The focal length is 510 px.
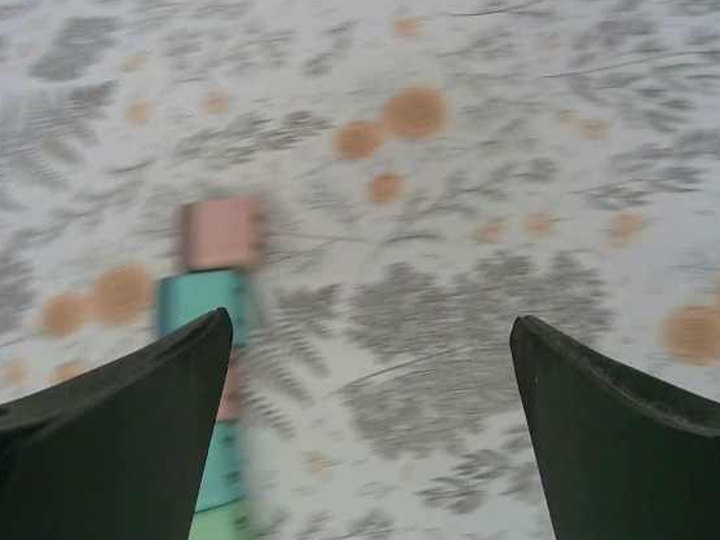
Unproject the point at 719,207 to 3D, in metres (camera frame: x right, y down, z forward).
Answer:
(0.200, -0.035, 0.273)

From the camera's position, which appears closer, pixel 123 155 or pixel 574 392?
pixel 574 392

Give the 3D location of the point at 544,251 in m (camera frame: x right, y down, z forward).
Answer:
(0.104, -0.011, 0.283)

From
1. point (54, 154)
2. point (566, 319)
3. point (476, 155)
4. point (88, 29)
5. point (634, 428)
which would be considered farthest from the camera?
point (88, 29)

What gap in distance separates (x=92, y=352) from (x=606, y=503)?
0.304m

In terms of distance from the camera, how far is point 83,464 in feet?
0.253

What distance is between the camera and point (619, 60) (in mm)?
307

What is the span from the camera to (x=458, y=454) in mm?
262

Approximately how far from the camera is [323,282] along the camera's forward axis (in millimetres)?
300

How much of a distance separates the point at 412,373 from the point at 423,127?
152mm

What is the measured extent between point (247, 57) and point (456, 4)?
0.149 meters

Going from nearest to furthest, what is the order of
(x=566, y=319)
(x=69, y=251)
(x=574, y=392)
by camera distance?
(x=574, y=392)
(x=566, y=319)
(x=69, y=251)

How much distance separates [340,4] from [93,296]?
0.257 m

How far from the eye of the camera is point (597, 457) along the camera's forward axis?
9.2 cm

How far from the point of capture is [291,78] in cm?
34.3

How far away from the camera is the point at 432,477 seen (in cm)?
26.1

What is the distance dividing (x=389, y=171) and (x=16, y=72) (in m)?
0.301

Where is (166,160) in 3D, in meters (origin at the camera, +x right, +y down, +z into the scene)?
(-0.129, -0.073, 0.342)

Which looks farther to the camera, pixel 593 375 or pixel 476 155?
pixel 476 155

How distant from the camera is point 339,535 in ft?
0.856

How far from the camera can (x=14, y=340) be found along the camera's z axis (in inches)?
12.73

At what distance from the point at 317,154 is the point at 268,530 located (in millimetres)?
218

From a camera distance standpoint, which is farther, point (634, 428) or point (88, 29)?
point (88, 29)
